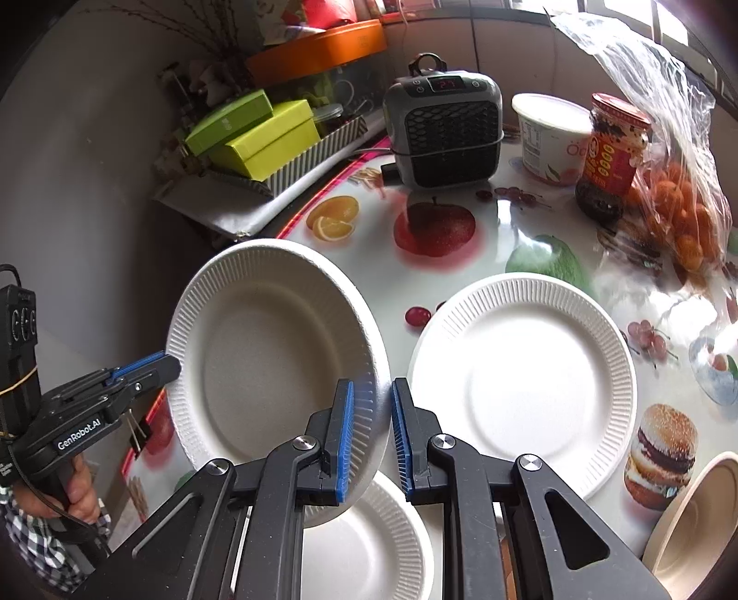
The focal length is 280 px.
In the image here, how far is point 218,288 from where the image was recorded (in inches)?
6.48

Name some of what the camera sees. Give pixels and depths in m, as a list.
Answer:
- counter (461, 258): 0.241 m
- larger plate (521, 364): 0.178 m

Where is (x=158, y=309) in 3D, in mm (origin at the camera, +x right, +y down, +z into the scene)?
(-798, -17, 870)

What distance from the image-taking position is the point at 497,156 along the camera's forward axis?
0.811ft

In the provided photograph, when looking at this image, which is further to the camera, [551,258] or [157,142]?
[157,142]

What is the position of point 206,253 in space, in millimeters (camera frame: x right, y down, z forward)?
(-625, -236, 956)

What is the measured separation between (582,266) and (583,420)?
13.8cm

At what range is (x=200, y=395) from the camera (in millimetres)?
169

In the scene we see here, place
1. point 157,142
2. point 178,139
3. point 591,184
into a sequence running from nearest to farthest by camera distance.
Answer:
point 591,184 → point 178,139 → point 157,142

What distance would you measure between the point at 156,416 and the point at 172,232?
83.6cm

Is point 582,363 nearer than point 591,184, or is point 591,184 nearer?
point 582,363

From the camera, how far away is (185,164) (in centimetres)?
62.5

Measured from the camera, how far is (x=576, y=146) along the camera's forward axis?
0.20m

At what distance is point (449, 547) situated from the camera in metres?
0.05

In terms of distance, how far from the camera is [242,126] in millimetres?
339

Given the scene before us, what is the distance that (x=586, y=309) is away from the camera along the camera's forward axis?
0.555ft

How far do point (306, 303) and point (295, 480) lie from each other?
0.10 m

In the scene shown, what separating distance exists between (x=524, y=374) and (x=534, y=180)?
24.4 cm
